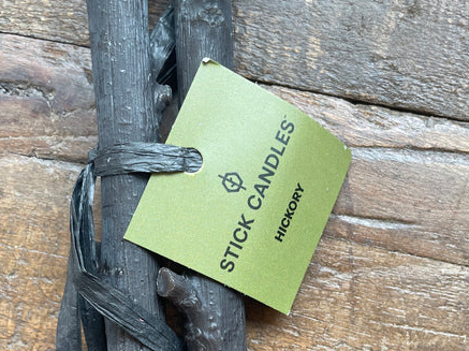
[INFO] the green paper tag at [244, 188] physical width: 6.1 cm
